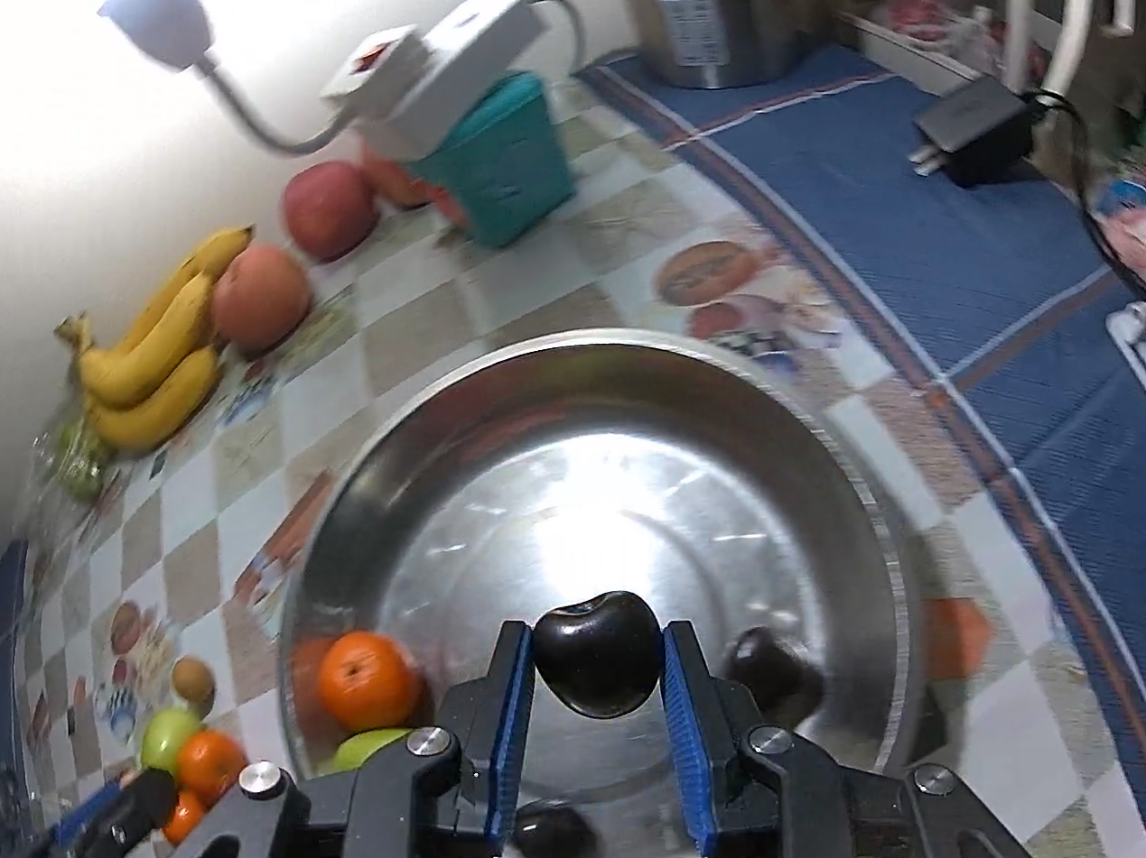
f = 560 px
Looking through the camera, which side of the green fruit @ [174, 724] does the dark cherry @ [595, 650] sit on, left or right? right
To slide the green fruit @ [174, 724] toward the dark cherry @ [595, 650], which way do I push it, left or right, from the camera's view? right
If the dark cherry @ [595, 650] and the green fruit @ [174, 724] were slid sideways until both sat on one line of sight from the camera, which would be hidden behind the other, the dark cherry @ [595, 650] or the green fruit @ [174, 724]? the green fruit
